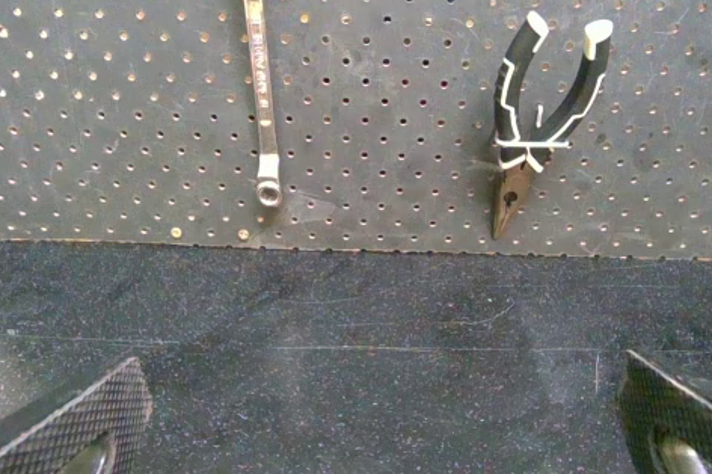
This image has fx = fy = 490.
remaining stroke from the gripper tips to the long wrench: 22.8cm.
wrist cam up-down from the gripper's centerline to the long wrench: Up: 4.8cm.
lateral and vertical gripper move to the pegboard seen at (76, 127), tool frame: Left: 22.0cm, down: 2.9cm.
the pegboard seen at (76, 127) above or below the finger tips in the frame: Above.
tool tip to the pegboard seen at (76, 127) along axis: 24.2cm.
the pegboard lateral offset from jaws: Left: 22.0cm.
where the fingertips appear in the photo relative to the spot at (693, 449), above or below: Above.
